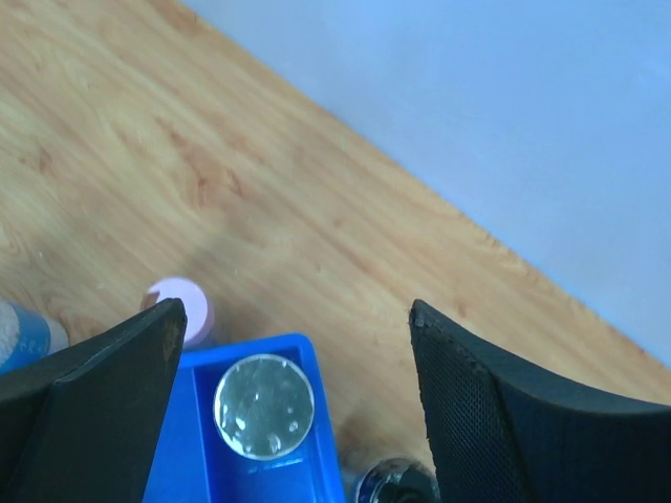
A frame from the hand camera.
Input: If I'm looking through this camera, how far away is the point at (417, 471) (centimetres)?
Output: 30.1 centimetres
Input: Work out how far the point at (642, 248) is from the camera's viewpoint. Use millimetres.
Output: 375 millimetres
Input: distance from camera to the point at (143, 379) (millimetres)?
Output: 113 millimetres
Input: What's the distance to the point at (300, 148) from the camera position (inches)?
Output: 18.9 inches
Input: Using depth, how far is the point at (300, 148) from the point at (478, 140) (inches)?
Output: 7.2 inches
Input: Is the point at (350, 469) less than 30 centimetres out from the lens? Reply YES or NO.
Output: NO
